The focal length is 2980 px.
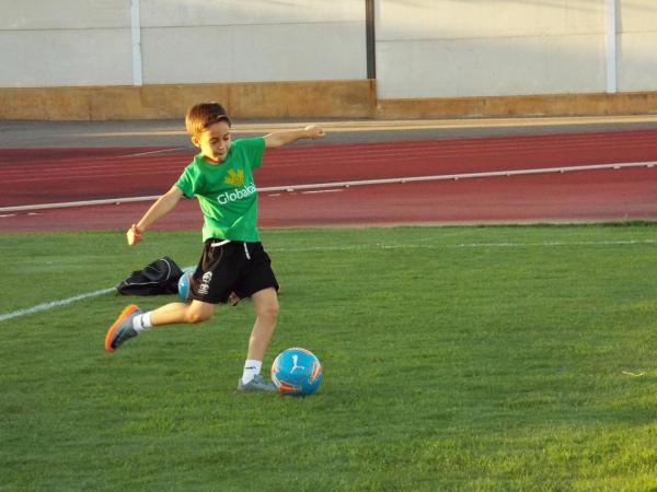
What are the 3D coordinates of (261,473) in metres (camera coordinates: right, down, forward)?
(-0.28, 0.96, 12.55)

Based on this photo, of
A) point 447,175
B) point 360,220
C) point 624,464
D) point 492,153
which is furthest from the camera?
point 492,153

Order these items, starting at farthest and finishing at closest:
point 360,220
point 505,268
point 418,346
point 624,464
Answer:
point 360,220, point 505,268, point 418,346, point 624,464

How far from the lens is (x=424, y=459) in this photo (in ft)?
42.0

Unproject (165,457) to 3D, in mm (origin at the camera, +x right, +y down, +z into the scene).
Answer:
(-720, 938, 13189)

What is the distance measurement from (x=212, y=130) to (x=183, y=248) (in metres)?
15.0

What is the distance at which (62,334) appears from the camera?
20563 millimetres

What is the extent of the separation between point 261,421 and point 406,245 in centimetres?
1576

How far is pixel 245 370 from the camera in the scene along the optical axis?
16.2 metres

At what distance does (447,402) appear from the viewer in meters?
15.2

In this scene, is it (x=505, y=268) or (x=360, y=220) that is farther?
(x=360, y=220)

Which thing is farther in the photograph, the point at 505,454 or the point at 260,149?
the point at 260,149

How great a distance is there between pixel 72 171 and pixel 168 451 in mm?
44800

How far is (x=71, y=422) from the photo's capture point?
1472cm

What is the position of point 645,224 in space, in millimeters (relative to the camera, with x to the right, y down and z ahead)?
(3577, -241, 33628)

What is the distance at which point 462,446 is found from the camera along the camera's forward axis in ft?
43.3

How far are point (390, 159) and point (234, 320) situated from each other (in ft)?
123

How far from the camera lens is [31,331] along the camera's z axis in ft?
68.2

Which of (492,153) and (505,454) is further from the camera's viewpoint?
(492,153)

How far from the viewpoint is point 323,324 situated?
68.0 feet

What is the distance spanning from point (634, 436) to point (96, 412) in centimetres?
314

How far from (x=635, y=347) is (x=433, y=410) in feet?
11.5

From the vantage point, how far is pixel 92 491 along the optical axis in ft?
39.8
